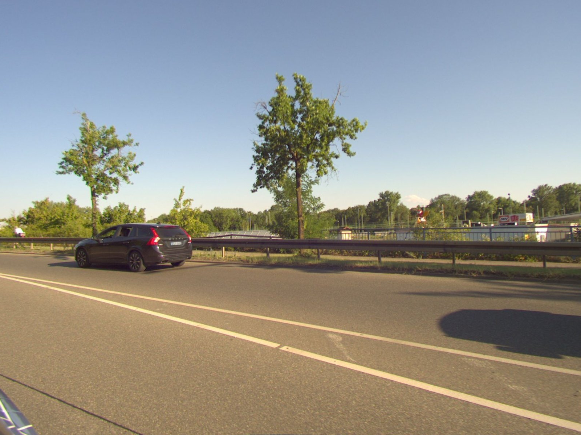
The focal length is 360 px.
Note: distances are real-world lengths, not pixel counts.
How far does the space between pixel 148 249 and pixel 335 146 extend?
24.2 feet

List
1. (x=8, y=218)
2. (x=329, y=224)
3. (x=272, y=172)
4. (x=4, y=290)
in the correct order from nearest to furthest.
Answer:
(x=4, y=290)
(x=272, y=172)
(x=329, y=224)
(x=8, y=218)

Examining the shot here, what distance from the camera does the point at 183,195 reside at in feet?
71.7

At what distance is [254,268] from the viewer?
11668 mm

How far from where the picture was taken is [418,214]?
36.5 meters

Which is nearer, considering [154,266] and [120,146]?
[154,266]

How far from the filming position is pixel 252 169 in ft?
49.8

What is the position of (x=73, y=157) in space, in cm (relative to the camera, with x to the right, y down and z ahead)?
(-1072, -288, 1761)

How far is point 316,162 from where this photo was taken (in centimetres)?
1292

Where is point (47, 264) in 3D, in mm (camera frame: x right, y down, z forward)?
(-9526, 1789, 13969)

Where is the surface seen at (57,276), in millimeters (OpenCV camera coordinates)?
(-6878, 1688, 10556)

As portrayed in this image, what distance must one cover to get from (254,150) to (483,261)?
28.7 ft

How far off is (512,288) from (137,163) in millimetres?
17237

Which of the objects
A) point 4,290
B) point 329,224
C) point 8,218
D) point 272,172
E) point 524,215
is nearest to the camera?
point 4,290

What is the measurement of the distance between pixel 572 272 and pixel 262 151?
951 cm

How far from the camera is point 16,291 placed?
314 inches

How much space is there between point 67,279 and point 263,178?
771 cm

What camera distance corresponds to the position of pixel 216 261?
35.5 feet

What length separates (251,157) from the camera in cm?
1502

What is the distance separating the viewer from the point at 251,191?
1444 cm

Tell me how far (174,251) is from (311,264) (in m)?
4.06

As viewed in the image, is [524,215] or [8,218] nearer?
[524,215]

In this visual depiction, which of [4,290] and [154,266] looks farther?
[154,266]
